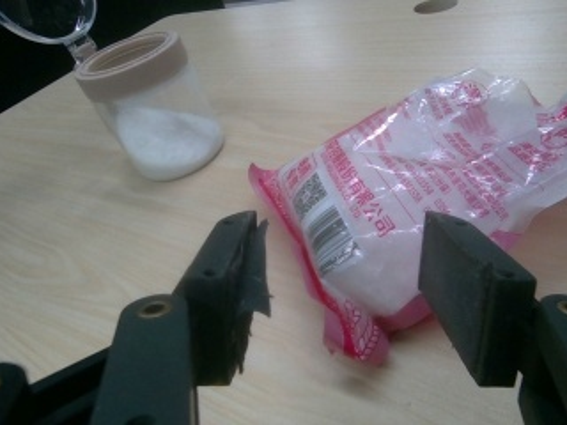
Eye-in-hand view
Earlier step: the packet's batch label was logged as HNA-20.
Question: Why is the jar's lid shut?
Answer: It isn't; the lid is open.

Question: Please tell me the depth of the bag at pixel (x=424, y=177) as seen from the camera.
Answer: That's 156 millimeters.

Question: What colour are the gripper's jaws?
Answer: Black or very dark grey

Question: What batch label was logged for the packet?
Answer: The packet's batch label was logged as HNA-20.

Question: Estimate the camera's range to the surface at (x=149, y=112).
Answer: Approximately 279 millimeters.

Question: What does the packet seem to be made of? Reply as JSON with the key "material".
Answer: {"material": "plastic"}

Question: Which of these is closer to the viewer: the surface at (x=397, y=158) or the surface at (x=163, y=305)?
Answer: The surface at (x=163, y=305) is nearer.

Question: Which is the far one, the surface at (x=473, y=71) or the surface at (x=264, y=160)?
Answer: the surface at (x=264, y=160)

